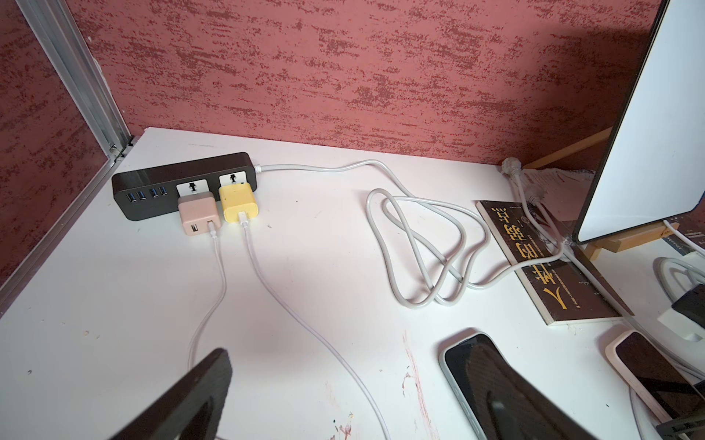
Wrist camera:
Q: Q: fingertip offset to the phone at [642, 359] in gripper frame in cm?
A: 36.0 cm to the right, 19.4 cm down, 13.4 cm forward.
Q: I wonder which is closer to the gripper fingertips, the black power strip at [145, 190] or the book at [569, 301].
A: The black power strip.
Q: I'm aiming for the yellow charger: left or right from here?
A: Left.
Q: Moving forward 10 cm along where it's aimed, does the hand stay short of the yellow charger? (Y/N)
A: Y.
